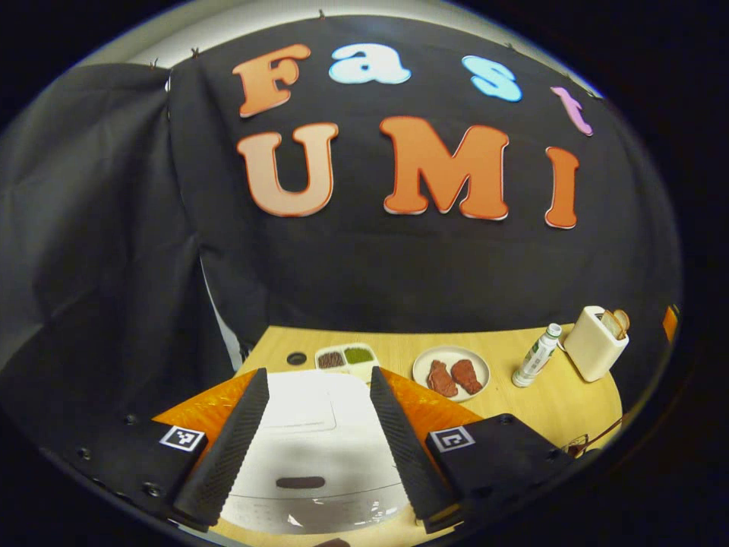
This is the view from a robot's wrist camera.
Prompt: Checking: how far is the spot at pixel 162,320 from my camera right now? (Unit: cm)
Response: Looks like 62.2 cm.

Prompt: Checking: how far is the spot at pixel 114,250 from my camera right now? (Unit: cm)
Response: Looks like 41.2 cm.

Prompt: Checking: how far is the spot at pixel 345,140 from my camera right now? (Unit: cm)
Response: Looks like 55.9 cm.

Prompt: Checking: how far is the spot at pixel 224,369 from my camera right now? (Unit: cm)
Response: Looks like 100.9 cm.

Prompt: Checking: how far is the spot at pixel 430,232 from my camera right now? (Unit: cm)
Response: Looks like 64.6 cm.

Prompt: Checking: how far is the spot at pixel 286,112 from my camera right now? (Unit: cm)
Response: Looks like 53.3 cm.

